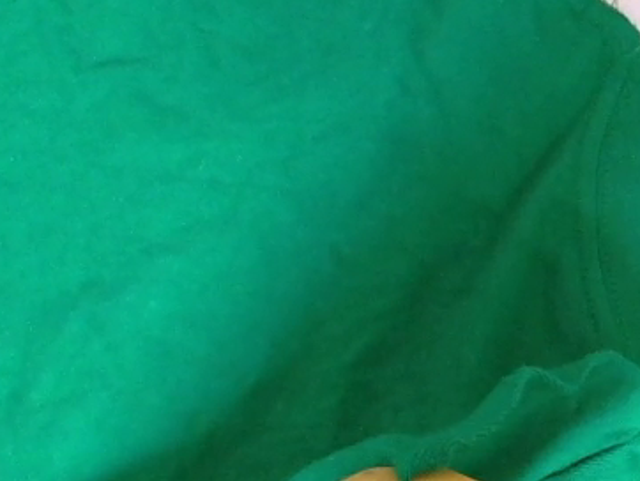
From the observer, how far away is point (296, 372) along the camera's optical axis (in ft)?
0.781

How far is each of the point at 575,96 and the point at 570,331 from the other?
7.5 centimetres

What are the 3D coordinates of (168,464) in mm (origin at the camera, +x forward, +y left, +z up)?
(250, 53, -79)

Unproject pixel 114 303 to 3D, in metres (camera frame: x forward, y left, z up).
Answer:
(0.262, 0.075, -0.023)

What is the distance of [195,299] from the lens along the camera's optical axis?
0.252m

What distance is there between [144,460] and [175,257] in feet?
0.240

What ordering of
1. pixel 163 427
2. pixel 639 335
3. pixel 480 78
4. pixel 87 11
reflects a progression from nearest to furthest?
1. pixel 639 335
2. pixel 480 78
3. pixel 163 427
4. pixel 87 11

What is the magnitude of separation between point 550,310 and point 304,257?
84 mm

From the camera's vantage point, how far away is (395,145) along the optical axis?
0.232 m

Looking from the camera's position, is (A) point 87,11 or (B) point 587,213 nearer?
(B) point 587,213

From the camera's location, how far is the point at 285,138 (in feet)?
0.805

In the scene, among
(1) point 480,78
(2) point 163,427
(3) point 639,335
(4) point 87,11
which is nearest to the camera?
(3) point 639,335

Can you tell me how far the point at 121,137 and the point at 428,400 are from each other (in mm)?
149

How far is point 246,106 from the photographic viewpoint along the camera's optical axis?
0.825ft

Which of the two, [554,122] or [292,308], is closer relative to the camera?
[554,122]

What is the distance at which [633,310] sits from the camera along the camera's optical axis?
0.199 metres

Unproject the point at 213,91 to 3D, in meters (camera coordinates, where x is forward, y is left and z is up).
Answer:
(0.256, 0.038, 0.054)

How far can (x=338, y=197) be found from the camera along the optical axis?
9.34 inches

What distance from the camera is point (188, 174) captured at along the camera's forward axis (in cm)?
25.7

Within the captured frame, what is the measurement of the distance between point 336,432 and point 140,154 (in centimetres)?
12.4

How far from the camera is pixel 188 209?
10.06 inches

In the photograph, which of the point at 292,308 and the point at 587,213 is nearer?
the point at 587,213

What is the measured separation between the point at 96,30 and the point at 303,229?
11.5 cm
